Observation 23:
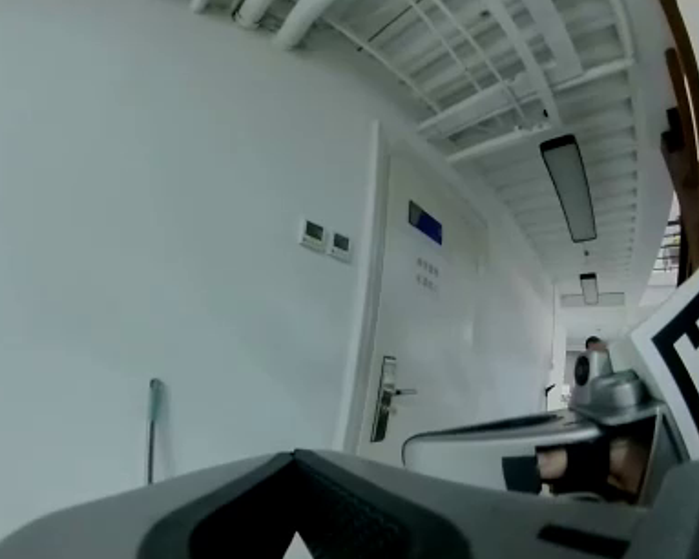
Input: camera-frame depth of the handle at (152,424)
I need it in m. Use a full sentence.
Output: In this image, the depth of the handle at (152,424) is roughly 0.479 metres.
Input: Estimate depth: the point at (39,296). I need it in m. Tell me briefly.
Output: The point at (39,296) sits 0.358 metres from the camera.
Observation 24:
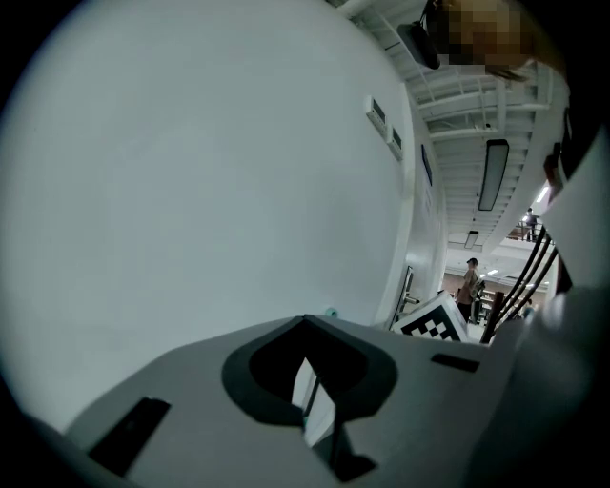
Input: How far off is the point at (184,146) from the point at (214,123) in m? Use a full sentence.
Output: Measured point to point, the point at (214,123) and the point at (184,146) are 0.042 metres apart.
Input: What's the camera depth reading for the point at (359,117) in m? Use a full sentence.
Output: The z-distance from the camera to the point at (359,117) is 0.252 metres.
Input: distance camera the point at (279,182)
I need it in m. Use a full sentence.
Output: Looking through the camera, the point at (279,182) is about 0.167 metres away.
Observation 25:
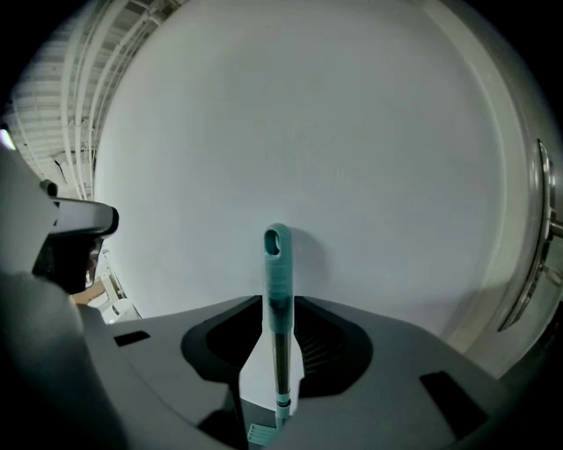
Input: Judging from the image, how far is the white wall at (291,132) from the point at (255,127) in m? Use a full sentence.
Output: Between the white wall at (291,132) and the point at (255,127), the distance is 0.036 metres.
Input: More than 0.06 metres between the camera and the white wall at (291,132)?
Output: Yes.
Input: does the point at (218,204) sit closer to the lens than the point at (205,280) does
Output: Yes.
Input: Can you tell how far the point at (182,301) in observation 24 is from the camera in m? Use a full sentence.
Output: The z-distance from the camera to the point at (182,301) in observation 24 is 0.115 metres.
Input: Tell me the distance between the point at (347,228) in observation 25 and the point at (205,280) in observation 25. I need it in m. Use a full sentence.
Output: Measured point to point, the point at (347,228) in observation 25 and the point at (205,280) in observation 25 are 0.180 metres apart.
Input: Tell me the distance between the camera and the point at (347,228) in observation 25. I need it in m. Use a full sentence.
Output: The point at (347,228) in observation 25 has a depth from the camera of 0.097 metres.
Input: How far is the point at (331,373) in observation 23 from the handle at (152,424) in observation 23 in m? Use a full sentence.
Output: The vector from the point at (331,373) in observation 23 to the handle at (152,424) in observation 23 has a length of 0.560 metres.
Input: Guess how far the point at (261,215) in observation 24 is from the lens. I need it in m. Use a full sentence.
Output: The point at (261,215) in observation 24 lies at roughly 0.159 metres from the camera.
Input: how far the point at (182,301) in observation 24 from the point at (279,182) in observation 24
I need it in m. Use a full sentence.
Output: The distance of the point at (182,301) in observation 24 from the point at (279,182) in observation 24 is about 0.172 metres.
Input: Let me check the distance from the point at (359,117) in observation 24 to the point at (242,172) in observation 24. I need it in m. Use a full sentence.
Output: The 3D distance between the point at (359,117) in observation 24 and the point at (242,172) in observation 24 comes to 0.305 metres.
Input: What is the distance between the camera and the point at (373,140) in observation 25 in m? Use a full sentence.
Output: Relative to the camera, the point at (373,140) in observation 25 sits at a depth of 0.078 metres.
